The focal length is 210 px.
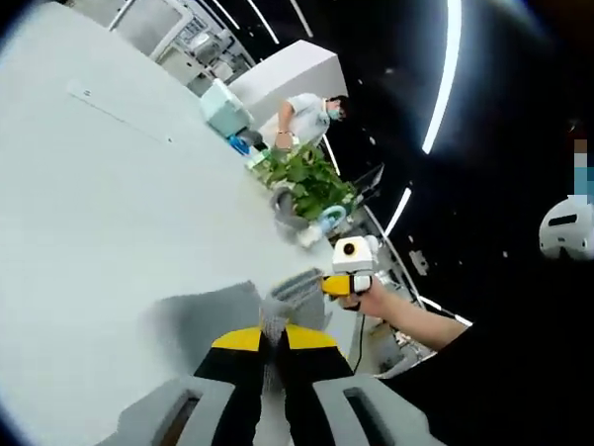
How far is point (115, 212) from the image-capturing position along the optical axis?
150mm

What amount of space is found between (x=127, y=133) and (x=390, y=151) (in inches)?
165.23

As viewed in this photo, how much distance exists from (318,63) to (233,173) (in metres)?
3.227

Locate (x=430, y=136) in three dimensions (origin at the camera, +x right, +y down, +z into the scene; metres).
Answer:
(1.680, -1.078, 2.066)

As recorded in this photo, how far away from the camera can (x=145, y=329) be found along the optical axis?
118 mm

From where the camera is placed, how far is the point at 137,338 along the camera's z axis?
107mm

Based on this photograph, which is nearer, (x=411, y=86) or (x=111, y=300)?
(x=111, y=300)

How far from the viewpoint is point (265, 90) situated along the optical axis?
2.790 m

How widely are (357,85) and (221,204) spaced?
378.7 cm

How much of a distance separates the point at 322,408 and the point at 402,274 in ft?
22.522

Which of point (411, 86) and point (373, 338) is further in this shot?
point (373, 338)

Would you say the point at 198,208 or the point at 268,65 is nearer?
the point at 198,208

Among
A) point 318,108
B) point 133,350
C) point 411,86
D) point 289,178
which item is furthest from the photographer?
point 411,86

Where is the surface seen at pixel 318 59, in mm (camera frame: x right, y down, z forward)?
(415, -2674, 2660)

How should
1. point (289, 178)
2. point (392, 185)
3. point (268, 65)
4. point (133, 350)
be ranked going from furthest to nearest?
point (392, 185) > point (268, 65) > point (289, 178) > point (133, 350)

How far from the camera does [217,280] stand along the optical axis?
0.248m

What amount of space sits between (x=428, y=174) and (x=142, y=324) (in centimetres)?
378.9

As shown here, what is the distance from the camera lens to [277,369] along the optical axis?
0.093m

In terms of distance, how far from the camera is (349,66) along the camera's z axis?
2.763m

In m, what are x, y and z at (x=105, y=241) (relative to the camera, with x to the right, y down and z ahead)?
(-0.166, 0.014, 0.124)

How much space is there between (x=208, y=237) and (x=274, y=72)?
142.31 inches

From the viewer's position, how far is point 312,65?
266.0 cm

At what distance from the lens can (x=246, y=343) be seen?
3.25 inches
